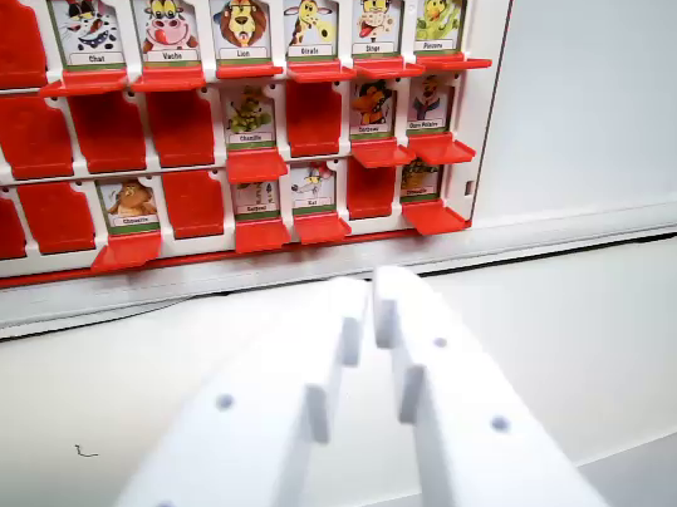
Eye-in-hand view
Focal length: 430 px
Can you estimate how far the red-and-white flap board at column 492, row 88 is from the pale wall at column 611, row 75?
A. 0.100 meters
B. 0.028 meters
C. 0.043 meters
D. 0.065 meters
A

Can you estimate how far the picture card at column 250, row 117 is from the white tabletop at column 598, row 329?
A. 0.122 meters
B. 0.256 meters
B

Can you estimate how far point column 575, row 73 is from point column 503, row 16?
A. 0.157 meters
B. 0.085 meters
B

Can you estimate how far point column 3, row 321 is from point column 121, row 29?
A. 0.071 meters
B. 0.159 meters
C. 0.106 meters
B

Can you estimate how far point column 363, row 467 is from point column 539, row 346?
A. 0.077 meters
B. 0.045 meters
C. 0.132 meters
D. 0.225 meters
C

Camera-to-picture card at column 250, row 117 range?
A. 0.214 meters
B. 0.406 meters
A

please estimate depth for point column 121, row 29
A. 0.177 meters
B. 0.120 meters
A

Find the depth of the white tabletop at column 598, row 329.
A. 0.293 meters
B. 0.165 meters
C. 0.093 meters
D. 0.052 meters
A

